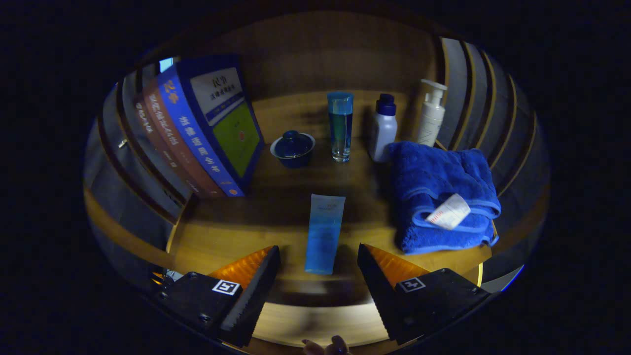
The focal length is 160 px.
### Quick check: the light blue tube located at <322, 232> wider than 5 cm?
Nope

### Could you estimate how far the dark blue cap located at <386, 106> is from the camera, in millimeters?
181 mm

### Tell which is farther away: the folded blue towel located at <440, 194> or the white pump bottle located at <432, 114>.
The white pump bottle

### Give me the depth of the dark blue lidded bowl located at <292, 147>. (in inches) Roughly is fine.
9 in

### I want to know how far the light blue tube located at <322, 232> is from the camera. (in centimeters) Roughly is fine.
19 cm

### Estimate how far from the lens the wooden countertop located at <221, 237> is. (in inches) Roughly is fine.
7 in

